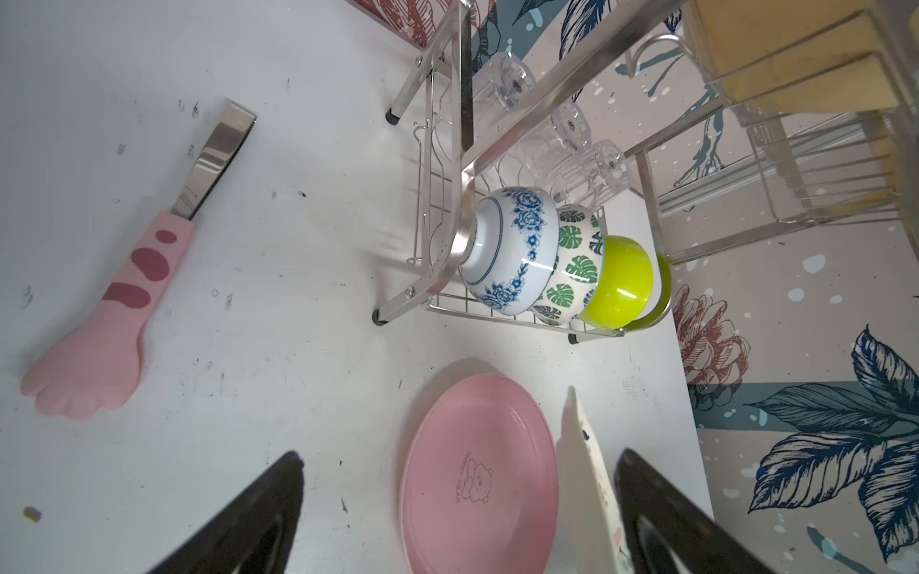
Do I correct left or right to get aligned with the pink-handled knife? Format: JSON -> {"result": "left"}
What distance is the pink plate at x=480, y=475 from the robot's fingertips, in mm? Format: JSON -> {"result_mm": 287}
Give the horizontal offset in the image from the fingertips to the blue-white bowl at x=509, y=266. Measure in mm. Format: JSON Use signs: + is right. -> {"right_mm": 44}
